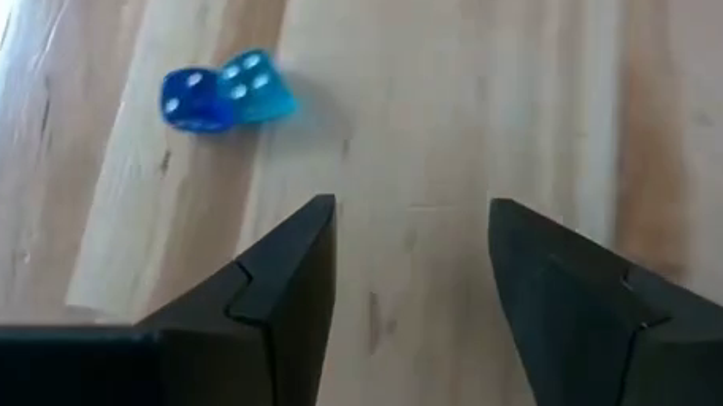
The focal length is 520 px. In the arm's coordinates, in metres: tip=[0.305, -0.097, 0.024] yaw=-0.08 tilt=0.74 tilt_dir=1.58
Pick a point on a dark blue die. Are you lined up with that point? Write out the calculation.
Dark blue die: pixel (195, 108)
Spot straight below the gripper: (410, 241)
Error right in the picture ≈ -0.052 m
Error up in the picture ≈ 0.031 m
Picture right, in the arm's axes = (cos(yaw), sin(yaw)) = (cos(-0.08), sin(-0.08)) = (0.997, -0.080)
Picture up, in the arm's axes = (-sin(yaw), cos(yaw)) = (0.080, 0.997)
Move = error right * picture right + error up * picture up = -0.052 * (0.997, -0.080) + 0.031 * (0.080, 0.997) = (-0.049, 0.035) m
New position = tip + move = (0.305, -0.097) + (-0.049, 0.035) = (0.256, -0.062) m
Distance to move = sqrt((-0.049)^2 + 0.035^2) = 0.060 m
Lined up (within 0.02 m)? 0.060 >= 0.02, so no
